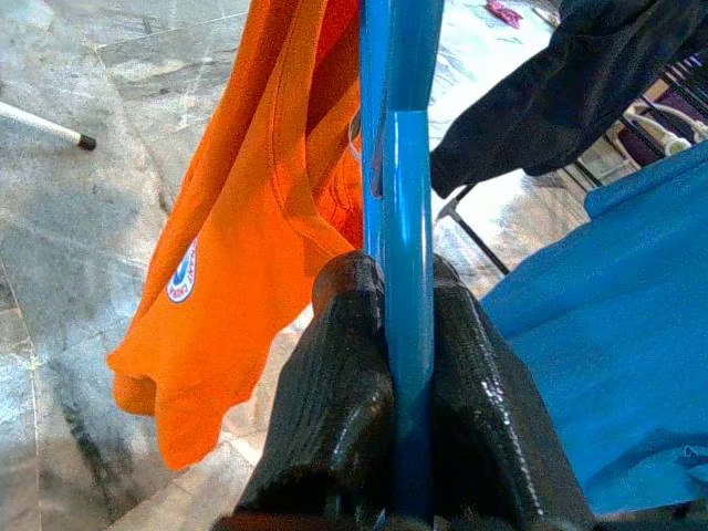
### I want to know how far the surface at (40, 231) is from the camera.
0.803m.

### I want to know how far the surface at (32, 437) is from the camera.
0.651m.

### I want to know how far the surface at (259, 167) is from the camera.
0.194m.

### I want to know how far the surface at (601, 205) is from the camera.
0.695m.

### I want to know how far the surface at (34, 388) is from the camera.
0.681m.

